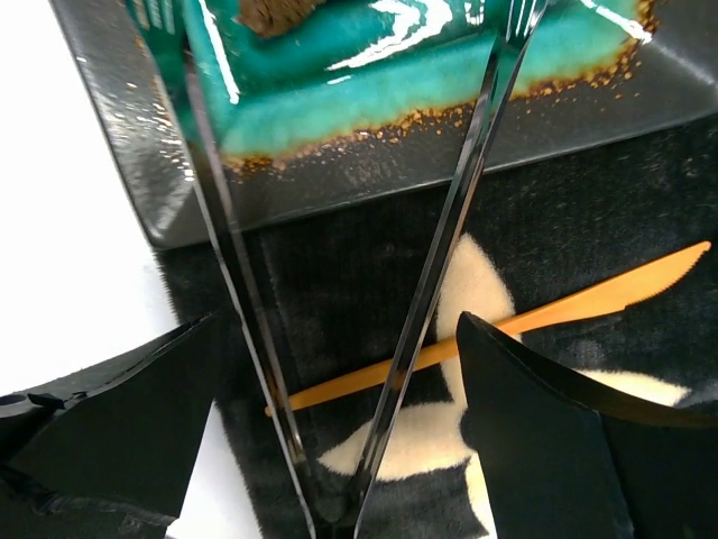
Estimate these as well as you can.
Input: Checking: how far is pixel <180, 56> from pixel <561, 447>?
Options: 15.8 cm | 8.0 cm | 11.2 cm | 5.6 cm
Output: 15.8 cm
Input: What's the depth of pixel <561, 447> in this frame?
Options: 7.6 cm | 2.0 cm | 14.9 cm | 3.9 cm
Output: 7.6 cm
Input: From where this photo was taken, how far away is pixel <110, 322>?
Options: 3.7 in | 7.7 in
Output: 7.7 in
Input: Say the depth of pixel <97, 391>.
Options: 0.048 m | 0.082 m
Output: 0.082 m
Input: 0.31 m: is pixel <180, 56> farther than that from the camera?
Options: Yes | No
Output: No
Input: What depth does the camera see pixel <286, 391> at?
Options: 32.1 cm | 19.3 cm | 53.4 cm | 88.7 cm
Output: 19.3 cm
